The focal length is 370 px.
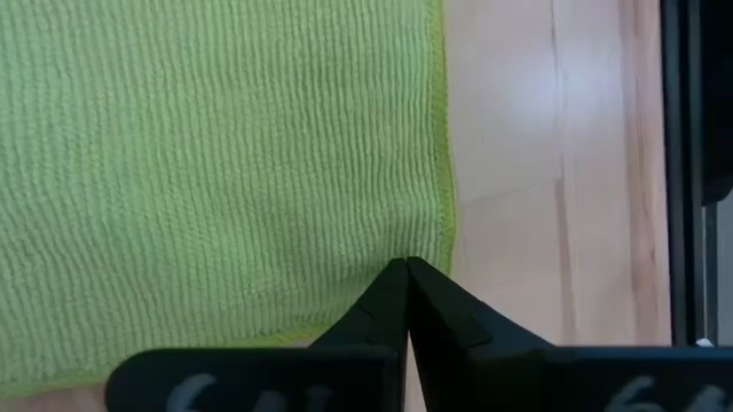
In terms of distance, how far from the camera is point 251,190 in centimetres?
9.8

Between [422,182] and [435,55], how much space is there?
1.47 inches

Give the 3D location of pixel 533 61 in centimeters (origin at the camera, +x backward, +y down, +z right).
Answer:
(-12.3, -5.0, 5.5)

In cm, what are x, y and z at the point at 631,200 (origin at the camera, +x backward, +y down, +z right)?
(-14.8, -0.4, 10.6)

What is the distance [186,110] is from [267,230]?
0.036 m

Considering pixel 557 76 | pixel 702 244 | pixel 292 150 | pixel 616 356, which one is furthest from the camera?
pixel 702 244

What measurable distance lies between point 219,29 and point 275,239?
0.181ft

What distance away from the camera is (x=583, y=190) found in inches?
5.46

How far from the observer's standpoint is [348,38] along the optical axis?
10.0 centimetres

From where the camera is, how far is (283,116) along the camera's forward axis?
99 mm

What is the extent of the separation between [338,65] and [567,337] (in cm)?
13.4

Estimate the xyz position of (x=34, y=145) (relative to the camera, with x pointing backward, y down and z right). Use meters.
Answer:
(-0.081, -0.014, -0.074)

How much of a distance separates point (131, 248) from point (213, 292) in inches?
0.89

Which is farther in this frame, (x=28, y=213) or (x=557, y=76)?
(x=557, y=76)

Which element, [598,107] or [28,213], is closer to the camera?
[28,213]

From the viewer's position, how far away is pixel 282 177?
10.0 centimetres

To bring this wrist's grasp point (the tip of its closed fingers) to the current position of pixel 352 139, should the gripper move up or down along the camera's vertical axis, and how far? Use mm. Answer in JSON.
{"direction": "up", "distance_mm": 39}

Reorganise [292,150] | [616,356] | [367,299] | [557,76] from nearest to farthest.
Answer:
[616,356], [367,299], [292,150], [557,76]

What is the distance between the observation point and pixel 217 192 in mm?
96

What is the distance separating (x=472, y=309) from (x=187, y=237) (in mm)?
71

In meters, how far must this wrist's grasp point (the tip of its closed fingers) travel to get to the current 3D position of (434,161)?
0.035

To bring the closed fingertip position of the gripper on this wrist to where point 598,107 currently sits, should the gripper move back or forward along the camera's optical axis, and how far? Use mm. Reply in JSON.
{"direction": "forward", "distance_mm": 26}

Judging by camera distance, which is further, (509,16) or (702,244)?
(702,244)

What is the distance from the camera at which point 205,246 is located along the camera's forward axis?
0.316ft

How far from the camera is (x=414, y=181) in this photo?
0.112 m

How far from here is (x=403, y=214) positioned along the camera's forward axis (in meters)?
0.111

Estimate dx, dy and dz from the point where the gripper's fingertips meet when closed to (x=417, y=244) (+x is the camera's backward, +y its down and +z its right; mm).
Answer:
(-3, -9, 4)
